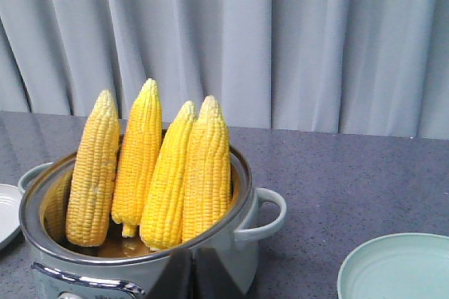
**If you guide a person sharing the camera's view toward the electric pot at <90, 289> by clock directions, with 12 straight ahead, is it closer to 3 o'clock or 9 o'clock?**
9 o'clock.

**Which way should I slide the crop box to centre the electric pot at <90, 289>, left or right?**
Left.

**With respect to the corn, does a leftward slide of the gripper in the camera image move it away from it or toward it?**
Toward it.

